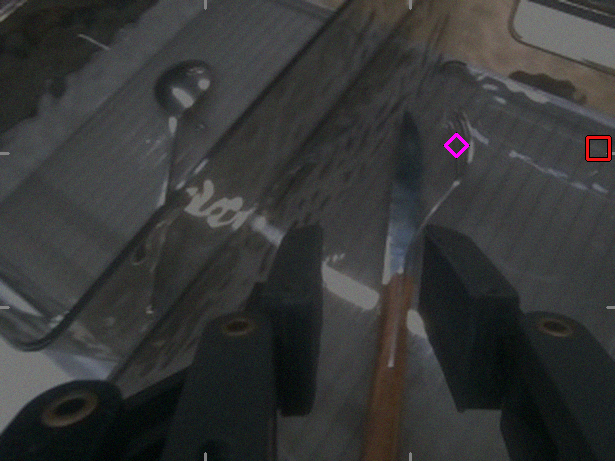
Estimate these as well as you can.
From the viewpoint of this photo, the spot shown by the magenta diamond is 243 mm away.
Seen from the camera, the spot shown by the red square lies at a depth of 228 mm.
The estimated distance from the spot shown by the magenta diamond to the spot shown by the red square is 80 mm.
